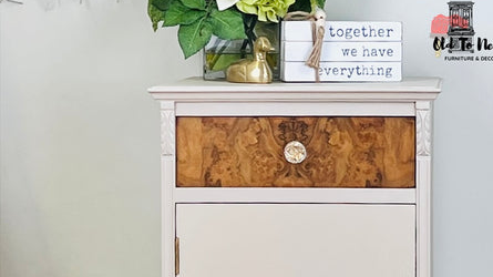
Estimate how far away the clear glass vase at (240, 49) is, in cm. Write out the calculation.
Opposite edges: (203, 52), (279, 52)
True size ≈ 16.5 cm
Apparent size = 279 − 203 = 76 px
Focal length ≈ 970 px
Depth = focal length × true size / apparent size = 970 × 16.5 / 76 = 210.6 cm
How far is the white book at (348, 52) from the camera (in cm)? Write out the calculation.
Opposite edges: (280, 53), (402, 51)
True size ≈ 24.3 cm
Apparent size = √((402 − 280)² + (53 − 51)²) = 122 px
Depth = focal length × true size / apparent size = 970 × 24.3 / 122 = 193.2 cm
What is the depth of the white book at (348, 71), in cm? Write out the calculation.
Opposite edges: (280, 72), (402, 72)
True size ≈ 24.1 cm
Apparent size = 402 − 280 = 122 px
Depth = focal length × true size / apparent size = 970 × 24.1 / 122 = 191.6 cm
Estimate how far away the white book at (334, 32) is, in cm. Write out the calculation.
Opposite edges: (280, 31), (402, 31)
True size ≈ 24.3 cm
Apparent size = 402 − 280 = 122 px
Depth = focal length × true size / apparent size = 970 × 24.3 / 122 = 193.2 cm
